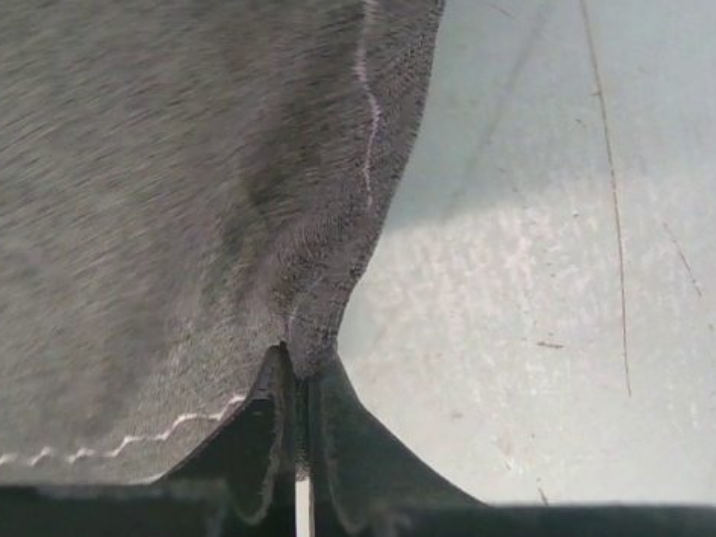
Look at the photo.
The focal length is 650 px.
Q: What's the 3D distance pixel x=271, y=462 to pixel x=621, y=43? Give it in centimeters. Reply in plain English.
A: Pixel x=621, y=43 lies at a distance from pixel x=271, y=462 of about 11.5 cm.
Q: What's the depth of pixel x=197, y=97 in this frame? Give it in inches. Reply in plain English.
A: Along the camera's viewing axis, pixel x=197, y=97 is 6.2 in out.
